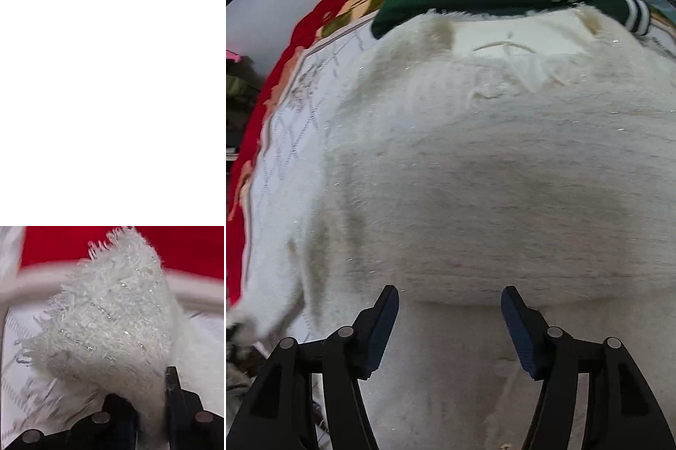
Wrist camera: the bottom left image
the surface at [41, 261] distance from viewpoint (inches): 9.0
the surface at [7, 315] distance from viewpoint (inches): 8.7
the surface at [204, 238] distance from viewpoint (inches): 8.6
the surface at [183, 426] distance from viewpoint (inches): 2.9
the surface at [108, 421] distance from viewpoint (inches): 3.0
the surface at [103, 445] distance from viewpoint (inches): 2.8
